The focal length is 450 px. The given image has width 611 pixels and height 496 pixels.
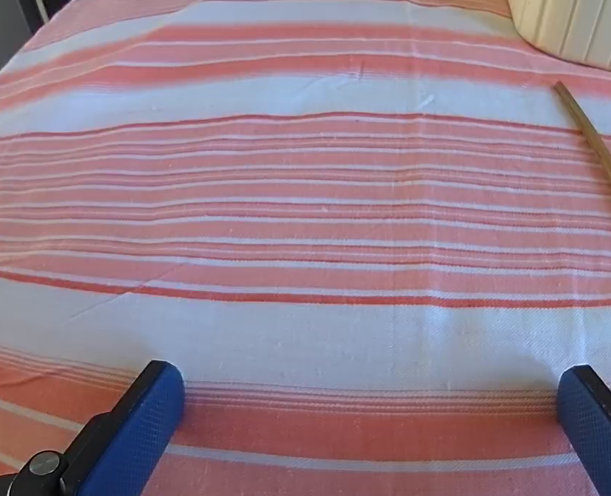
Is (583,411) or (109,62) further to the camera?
(109,62)

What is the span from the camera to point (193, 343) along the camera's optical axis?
0.394 ft

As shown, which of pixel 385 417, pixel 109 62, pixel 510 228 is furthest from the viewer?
pixel 109 62

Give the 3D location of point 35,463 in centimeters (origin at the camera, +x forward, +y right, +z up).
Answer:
(6.9, -5.5, -4.2)

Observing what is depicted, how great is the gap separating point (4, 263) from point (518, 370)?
0.587 feet

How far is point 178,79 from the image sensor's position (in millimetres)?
196

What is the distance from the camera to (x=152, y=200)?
0.502 ft

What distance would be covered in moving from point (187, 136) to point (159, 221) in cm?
4.3

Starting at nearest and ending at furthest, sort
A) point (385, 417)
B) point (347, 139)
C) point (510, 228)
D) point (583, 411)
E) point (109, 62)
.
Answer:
point (583, 411) < point (385, 417) < point (510, 228) < point (347, 139) < point (109, 62)

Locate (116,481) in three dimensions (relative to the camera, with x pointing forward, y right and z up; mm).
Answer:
(75, -40, -46)

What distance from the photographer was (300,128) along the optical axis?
166mm

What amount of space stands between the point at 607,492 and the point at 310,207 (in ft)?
0.382

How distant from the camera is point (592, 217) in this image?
12.9 cm

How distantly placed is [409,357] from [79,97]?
7.95 inches

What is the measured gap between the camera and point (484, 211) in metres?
0.136

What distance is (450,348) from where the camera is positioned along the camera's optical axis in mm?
111

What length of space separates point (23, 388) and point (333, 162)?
0.130 metres

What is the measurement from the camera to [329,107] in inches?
6.75

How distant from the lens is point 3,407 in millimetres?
112

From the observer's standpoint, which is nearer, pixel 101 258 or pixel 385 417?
pixel 385 417

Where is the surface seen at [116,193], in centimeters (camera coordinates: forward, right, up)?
(15.7, -7.2, 2.0)
